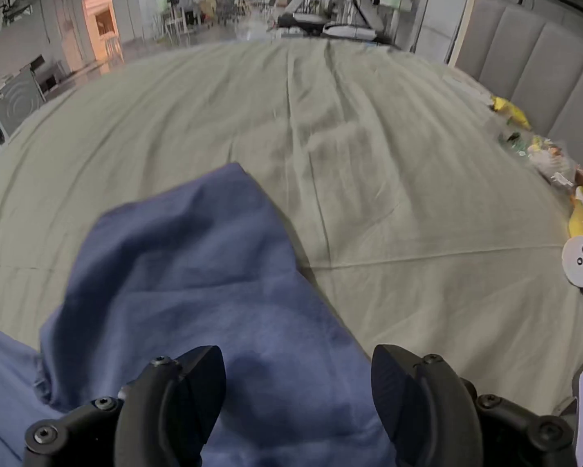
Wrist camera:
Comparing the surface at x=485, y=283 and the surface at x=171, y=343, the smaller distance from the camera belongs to the surface at x=171, y=343.
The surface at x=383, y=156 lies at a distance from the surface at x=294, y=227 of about 5 inches.
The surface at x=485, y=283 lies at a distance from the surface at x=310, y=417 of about 6 inches.
